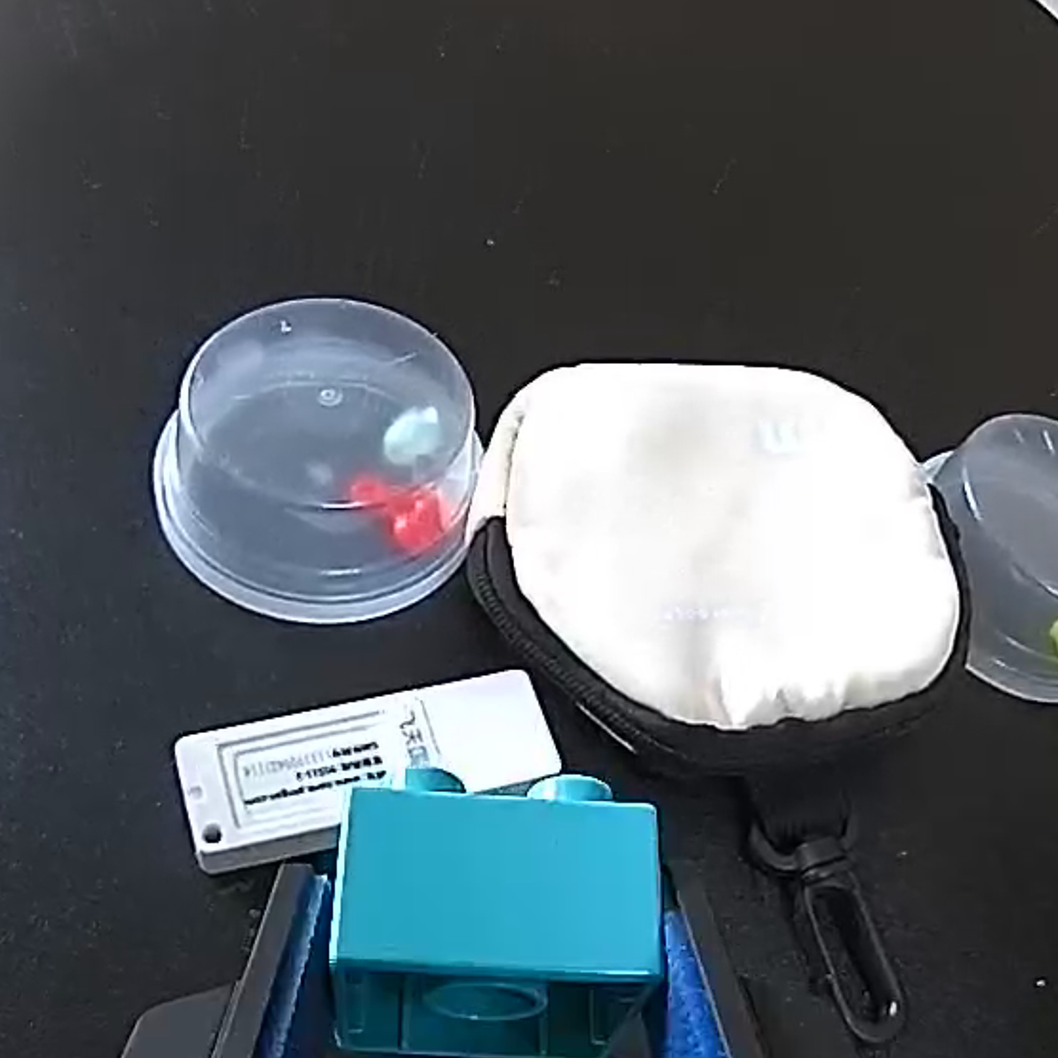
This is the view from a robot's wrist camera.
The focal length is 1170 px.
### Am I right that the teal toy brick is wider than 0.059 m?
no

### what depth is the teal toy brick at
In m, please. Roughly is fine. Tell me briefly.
0.11 m.

